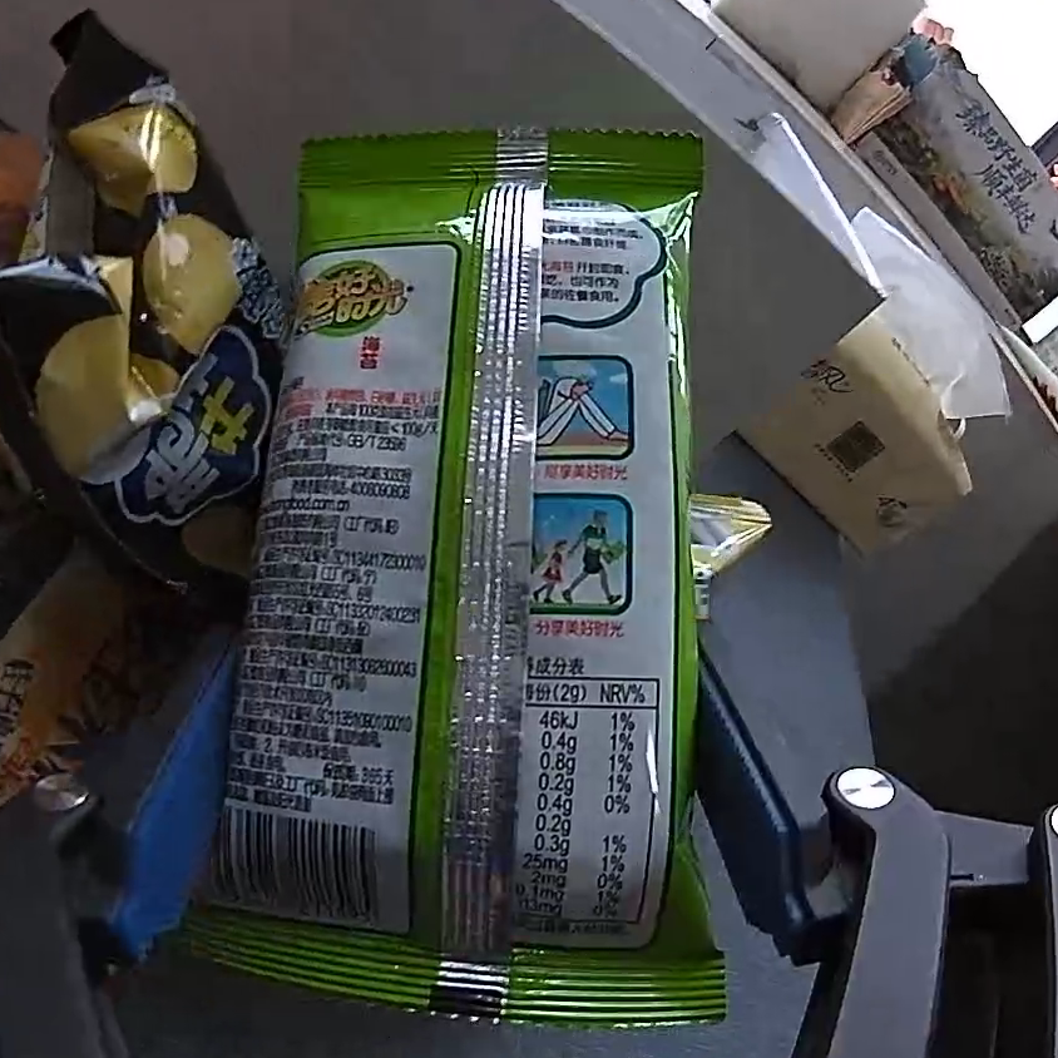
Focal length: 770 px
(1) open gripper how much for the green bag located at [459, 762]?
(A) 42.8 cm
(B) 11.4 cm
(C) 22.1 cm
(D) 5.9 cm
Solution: D
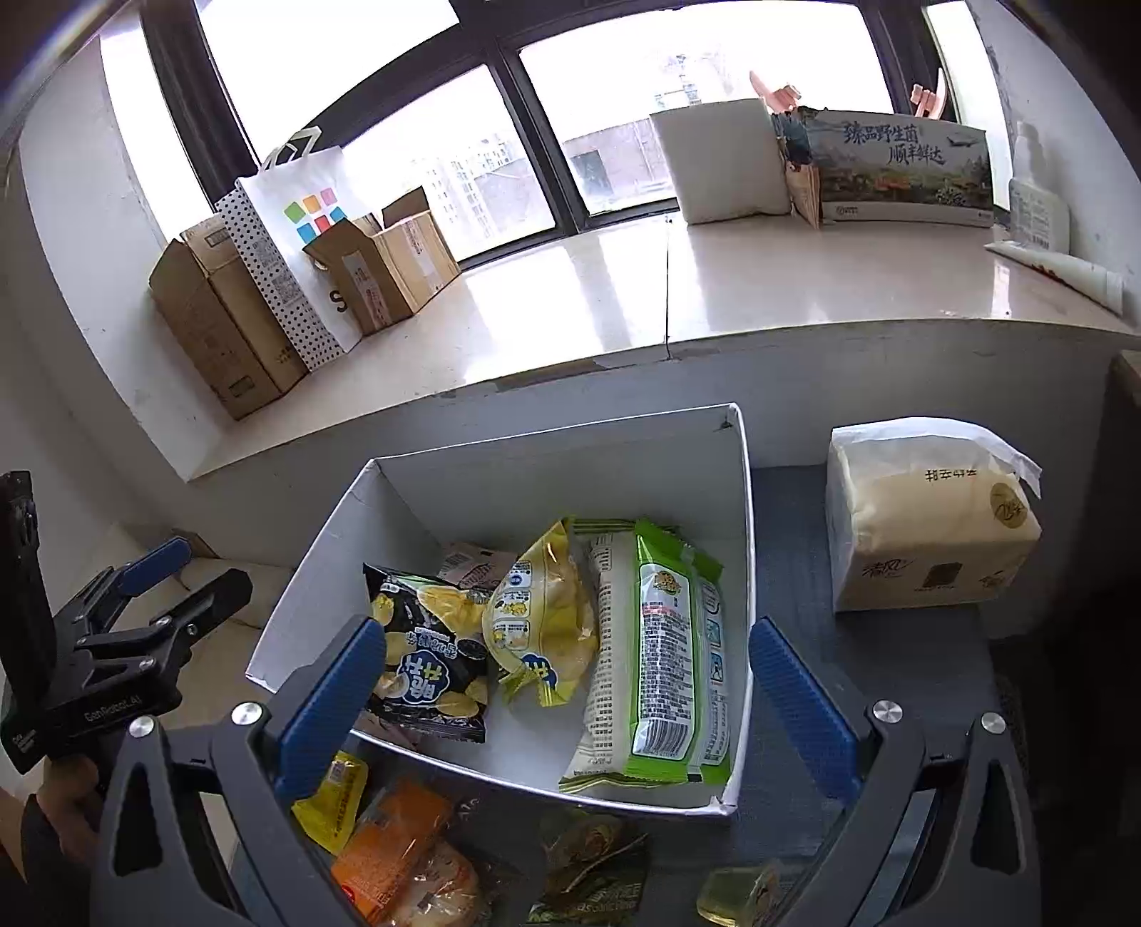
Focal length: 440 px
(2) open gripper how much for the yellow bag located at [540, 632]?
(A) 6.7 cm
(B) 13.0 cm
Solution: A
